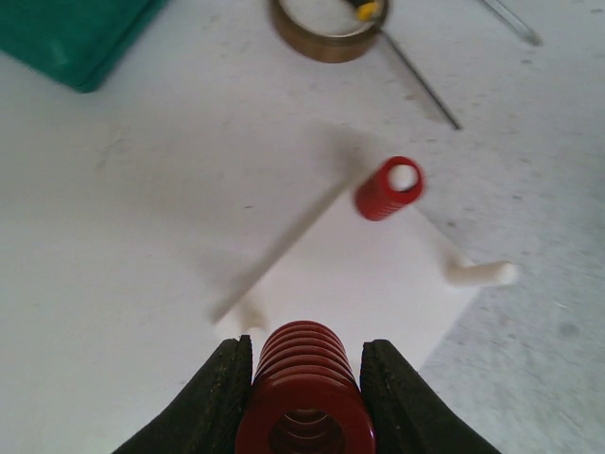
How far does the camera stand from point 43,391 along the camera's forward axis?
0.23 meters

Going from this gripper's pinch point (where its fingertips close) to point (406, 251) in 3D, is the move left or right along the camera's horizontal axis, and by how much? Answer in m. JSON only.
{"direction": "right", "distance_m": 0.070}

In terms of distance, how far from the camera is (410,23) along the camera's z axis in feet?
1.05

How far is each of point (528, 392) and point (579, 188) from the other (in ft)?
0.57

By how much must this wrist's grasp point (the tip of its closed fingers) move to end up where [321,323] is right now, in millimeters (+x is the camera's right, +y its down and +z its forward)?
(8, 28, 154)

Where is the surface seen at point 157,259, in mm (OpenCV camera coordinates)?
(-103, 19, 250)

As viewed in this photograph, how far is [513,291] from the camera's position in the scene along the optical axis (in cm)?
28.1

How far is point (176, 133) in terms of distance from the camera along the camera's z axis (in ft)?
0.88

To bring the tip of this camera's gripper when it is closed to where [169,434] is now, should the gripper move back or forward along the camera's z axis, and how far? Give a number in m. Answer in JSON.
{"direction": "back", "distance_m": 0.042}

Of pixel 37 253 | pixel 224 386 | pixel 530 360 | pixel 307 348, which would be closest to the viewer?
pixel 224 386

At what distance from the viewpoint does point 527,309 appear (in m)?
0.28

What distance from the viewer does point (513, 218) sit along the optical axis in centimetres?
29.4

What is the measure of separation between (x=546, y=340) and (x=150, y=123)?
13.32 inches

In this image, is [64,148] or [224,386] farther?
[64,148]

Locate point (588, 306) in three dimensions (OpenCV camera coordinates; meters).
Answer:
(0.221, 0.059, 0.288)

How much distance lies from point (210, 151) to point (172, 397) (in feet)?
0.56

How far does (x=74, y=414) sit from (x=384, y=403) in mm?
233

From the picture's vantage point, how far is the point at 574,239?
298 mm

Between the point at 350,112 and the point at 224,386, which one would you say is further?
the point at 350,112

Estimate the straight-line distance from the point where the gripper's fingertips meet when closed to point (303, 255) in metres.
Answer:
0.16

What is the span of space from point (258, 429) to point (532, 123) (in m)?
0.34

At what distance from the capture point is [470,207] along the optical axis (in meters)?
0.29

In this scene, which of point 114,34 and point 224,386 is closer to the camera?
point 224,386

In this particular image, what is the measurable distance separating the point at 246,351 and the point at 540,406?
27.7 cm

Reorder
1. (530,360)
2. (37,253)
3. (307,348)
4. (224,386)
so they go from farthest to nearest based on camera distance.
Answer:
1. (530,360)
2. (37,253)
3. (307,348)
4. (224,386)

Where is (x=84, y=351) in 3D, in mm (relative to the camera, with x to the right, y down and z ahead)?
(-143, 76, 233)

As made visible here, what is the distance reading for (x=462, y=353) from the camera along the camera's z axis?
0.27 m
